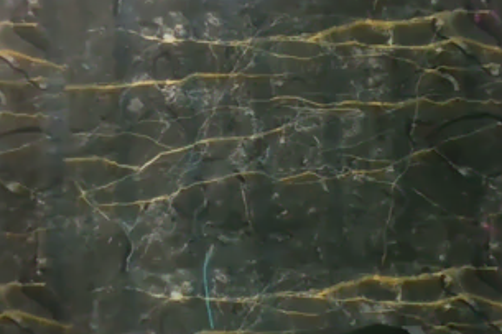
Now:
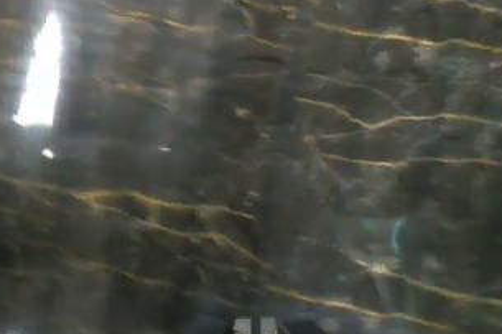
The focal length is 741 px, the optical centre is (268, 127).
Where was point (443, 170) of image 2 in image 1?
[211, 190]
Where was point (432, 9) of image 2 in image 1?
[168, 52]
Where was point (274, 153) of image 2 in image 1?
[54, 217]
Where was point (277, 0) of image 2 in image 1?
[25, 74]
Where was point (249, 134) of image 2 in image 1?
[25, 205]
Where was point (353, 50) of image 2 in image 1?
[107, 103]
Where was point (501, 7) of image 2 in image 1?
[224, 38]
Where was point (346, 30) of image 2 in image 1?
[95, 87]
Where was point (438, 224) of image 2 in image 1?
[219, 240]
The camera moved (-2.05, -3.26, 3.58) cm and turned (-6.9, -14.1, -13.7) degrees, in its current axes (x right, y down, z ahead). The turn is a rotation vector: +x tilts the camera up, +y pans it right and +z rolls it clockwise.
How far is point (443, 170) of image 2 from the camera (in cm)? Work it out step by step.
Match in image 1: (211, 190)
Lens distortion: small
With the camera's turn undone = (211, 190) rotated by (6.9, 14.1, 13.7) degrees = (390, 108)
Disparity in y = 108 - 170 = -62 px
Pixels from centre = 108 - 127 = -19 px
Depth = (focal length × move down - pixels from centre × move ahead) / disparity = (741 × (-3.26) - (-19) × 3.58) / (-62) = (-2415.66 - (-68.02)) / (-62) = -2347.64 / (-62) = 37.9 cm
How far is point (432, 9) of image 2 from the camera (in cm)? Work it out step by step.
Match in image 1: (168, 52)
Lens distortion: small
With the camera's turn undone = (168, 52) rotated by (6.9, 14.1, 13.7) degrees = (382, -39)
Disparity in x = 382 - 432 = -50 px
Pixels from centre = 382 - 268 = 114 px
Depth = (focal length × move right - pixels from centre × move ahead) / disparity = (741 × (-2.05) - 114 × 3.58) / (-50) = (-1519.05 - 408.12) / (-50) = -1927.17 / (-50) = 38.5 cm
